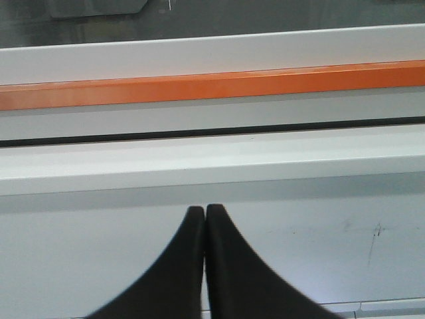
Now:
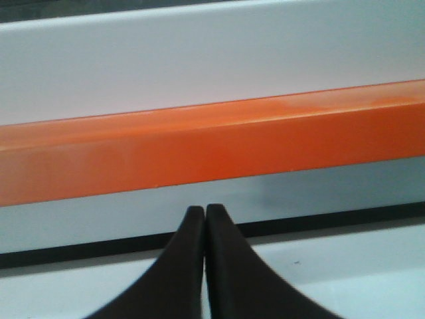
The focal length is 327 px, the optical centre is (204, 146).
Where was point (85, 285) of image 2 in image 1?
[172, 143]
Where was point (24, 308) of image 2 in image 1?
[148, 148]
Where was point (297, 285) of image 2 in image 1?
[258, 144]
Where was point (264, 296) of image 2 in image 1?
on the gripper
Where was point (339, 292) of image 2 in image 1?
[275, 148]
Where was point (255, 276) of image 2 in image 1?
on the gripper
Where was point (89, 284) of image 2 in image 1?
[173, 143]
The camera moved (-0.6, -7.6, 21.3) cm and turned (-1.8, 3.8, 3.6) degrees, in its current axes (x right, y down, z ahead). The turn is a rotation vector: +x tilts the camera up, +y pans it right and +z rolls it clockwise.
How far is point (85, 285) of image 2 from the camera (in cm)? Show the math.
Match in image 1: (172, 143)
Lens distortion: small
With the camera's turn undone = (172, 143) rotated by (1.8, -3.8, -3.6) degrees = (149, 135)
Shift in y = 135 − 285 = -150 px
Pixels from centre = 135 − 146 = -11 px
Depth = (focal length × move down − pixels from centre × move ahead) / shift = (327 × (-7.6) − (-11) × 21.3) / (-150) = (-2485.2 − (-234.3)) / (-150) = -2250.9 / (-150) = 15.0 cm
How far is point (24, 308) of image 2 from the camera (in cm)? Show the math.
Match in image 1: (148, 148)
Lens distortion: small
With the camera's turn undone = (148, 148) rotated by (1.8, -3.8, -3.6) degrees = (125, 142)
Shift in y = 142 − 308 = -166 px
Pixels from centre = 142 − 146 = -4 px
Depth = (focal length × move down − pixels from centre × move ahead) / shift = (327 × (-7.6) − (-4) × 21.3) / (-166) = (-2485.2 − (-85.2)) / (-166) = -2400 / (-166) = 14.5 cm
